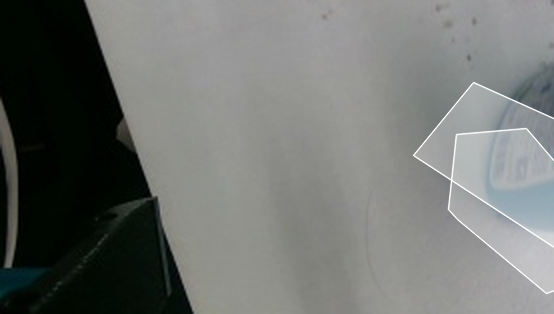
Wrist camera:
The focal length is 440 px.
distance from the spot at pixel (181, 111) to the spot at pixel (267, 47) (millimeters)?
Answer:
59 mm.
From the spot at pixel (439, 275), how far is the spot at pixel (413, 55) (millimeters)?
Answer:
121 mm.
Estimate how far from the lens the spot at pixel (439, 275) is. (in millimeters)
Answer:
218 mm.
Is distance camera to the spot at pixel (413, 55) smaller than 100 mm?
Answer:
No.
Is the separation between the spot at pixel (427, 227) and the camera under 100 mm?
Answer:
No.
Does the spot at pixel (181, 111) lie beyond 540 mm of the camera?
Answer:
No.
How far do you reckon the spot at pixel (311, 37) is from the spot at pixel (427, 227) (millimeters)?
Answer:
122 mm.
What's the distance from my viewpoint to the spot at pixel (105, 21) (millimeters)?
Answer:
256 mm.
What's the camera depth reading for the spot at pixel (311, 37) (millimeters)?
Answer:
244 mm.
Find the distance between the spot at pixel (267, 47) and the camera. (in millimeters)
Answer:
246 mm.
